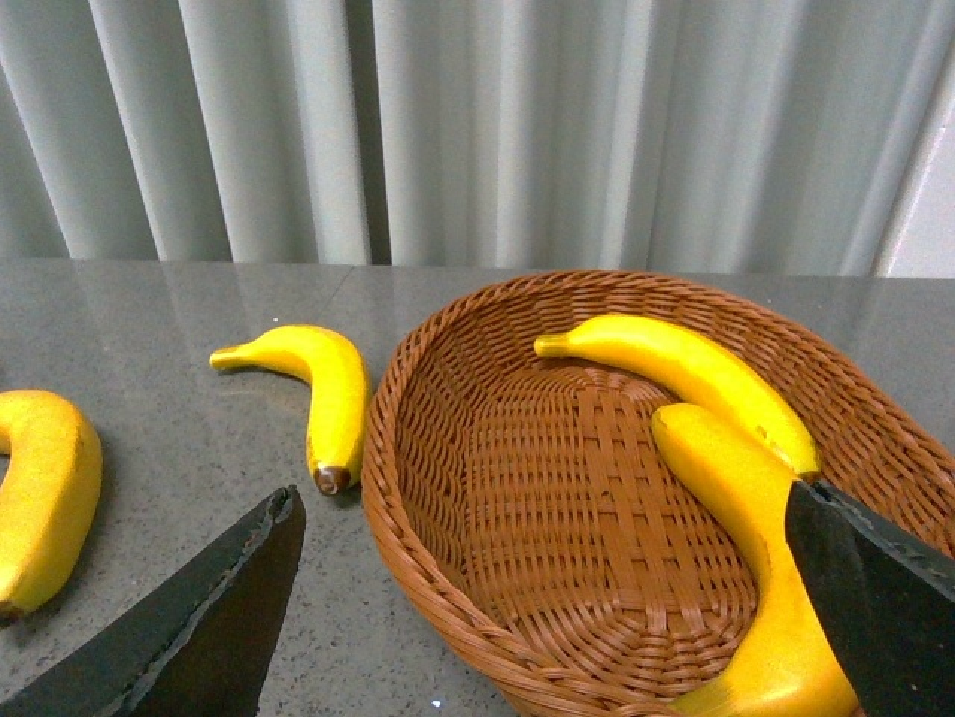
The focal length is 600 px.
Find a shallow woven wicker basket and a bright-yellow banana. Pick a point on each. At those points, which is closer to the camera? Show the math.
Shallow woven wicker basket: pixel (531, 523), depth ≈ 29.7 cm
Bright-yellow banana: pixel (664, 351), depth ≈ 38.5 cm
Depths: 29.7 < 38.5
Closer: shallow woven wicker basket
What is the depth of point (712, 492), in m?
0.285
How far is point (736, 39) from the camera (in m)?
0.554
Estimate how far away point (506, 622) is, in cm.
24.8
